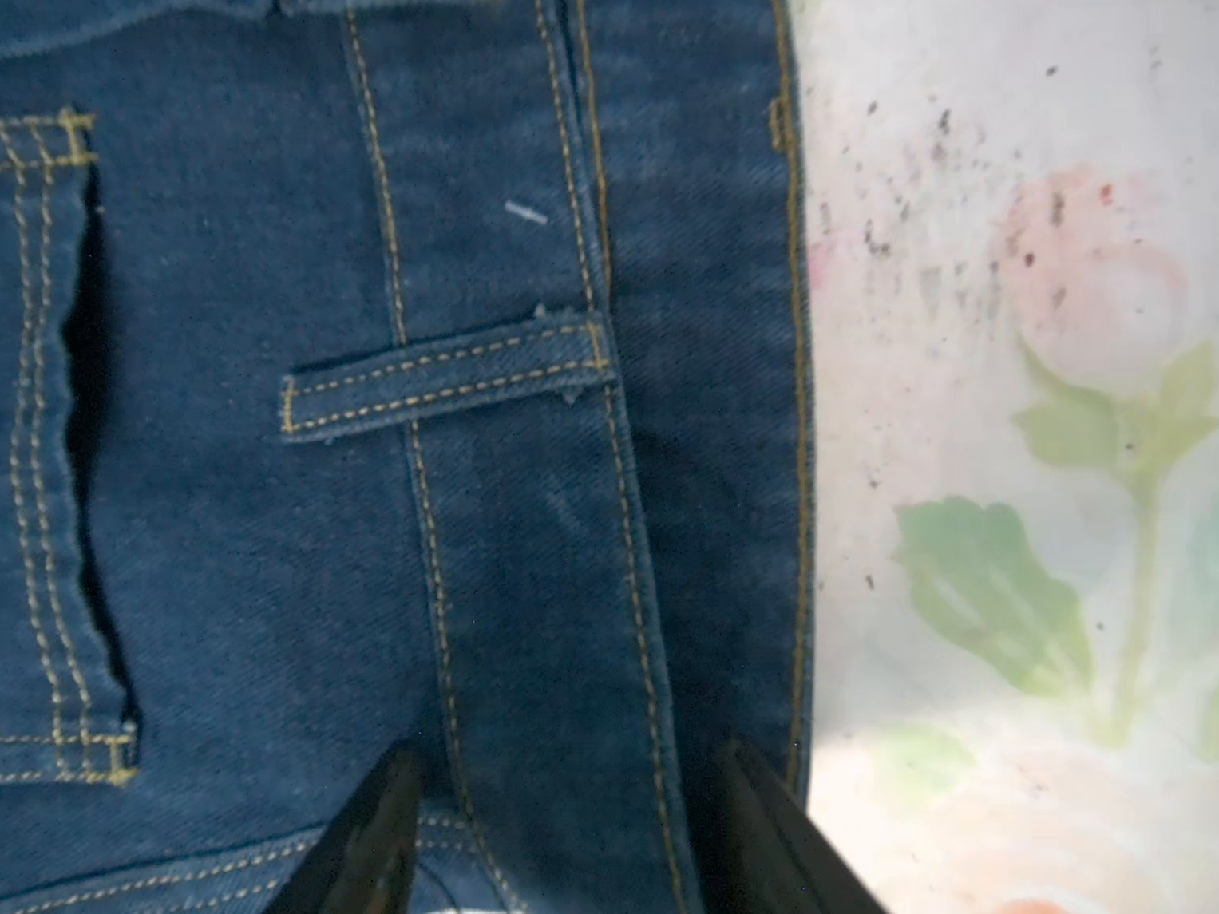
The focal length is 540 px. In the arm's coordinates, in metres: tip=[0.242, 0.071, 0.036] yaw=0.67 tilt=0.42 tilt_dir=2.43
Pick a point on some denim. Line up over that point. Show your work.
Denim: pixel (294, 380)
Going straight down, the gripper lands at: (558, 743)
Offset right in the picture ≈ -0.050 m
Offset up in the picture ≈ 0.061 m
Picture right, in the arm's axes = (cos(yaw), sin(yaw)) = (cos(0.67), sin(0.67)) = (0.784, 0.621)
Picture up, in the arm's axes = (-sin(yaw), cos(yaw)) = (-0.621, 0.784)
Move = offset right × picture right + offset up × picture up = -0.050 × (0.784, 0.621) + 0.061 × (-0.621, 0.784) = (-0.077, 0.017) m
New position = tip + move = (0.242, 0.071) + (-0.077, 0.017) = (0.165, 0.088) m
Distance to move = √((-0.077)² + 0.017²) = 0.079 m
Lined up to begin with (within 0.02 m)? 0.079 ≥ 0.02, so no
